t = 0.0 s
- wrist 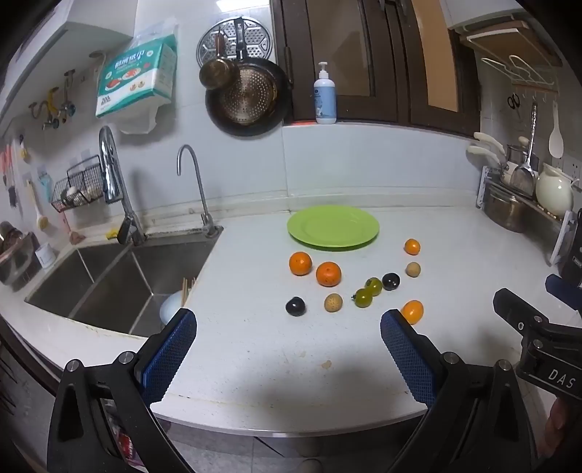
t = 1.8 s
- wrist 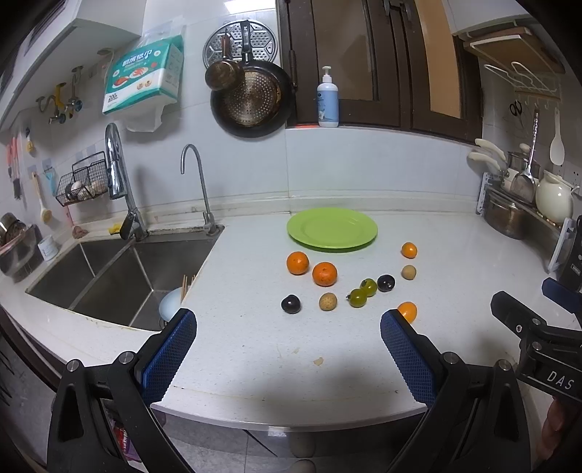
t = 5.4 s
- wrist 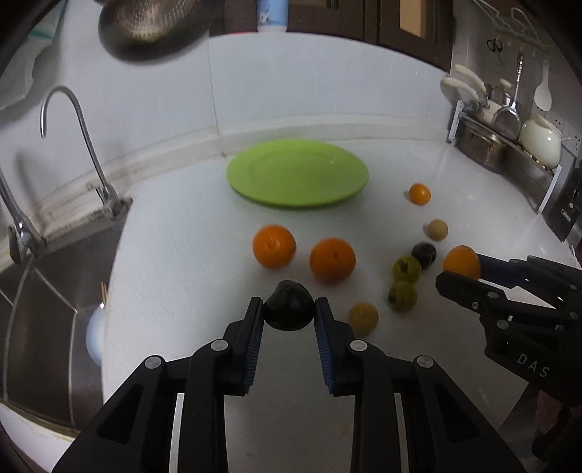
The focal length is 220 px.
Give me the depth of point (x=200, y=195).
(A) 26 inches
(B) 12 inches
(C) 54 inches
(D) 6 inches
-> (B) 12 inches
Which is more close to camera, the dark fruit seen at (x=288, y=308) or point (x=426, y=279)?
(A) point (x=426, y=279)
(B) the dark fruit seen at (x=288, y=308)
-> (B) the dark fruit seen at (x=288, y=308)
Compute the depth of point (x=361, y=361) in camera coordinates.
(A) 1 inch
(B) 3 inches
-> (B) 3 inches
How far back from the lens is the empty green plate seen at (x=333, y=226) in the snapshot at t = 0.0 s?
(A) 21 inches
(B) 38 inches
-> (A) 21 inches
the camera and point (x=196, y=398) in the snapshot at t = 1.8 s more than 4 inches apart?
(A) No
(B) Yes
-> (B) Yes
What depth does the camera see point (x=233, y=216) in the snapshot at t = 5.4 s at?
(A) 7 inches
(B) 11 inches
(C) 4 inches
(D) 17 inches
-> (B) 11 inches
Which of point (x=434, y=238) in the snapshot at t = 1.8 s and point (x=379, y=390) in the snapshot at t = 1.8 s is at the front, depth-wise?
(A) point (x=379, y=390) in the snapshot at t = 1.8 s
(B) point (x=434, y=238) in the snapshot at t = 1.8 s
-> (A) point (x=379, y=390) in the snapshot at t = 1.8 s
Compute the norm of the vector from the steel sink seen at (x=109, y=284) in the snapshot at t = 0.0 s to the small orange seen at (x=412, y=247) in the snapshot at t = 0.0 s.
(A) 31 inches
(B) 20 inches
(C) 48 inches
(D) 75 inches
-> (A) 31 inches
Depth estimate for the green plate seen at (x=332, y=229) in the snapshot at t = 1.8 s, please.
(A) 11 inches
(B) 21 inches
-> (B) 21 inches
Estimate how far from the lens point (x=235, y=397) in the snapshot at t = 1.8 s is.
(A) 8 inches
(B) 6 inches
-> (A) 8 inches
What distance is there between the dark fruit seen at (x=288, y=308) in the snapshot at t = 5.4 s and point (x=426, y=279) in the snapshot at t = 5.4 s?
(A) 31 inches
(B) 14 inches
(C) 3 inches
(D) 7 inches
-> (D) 7 inches
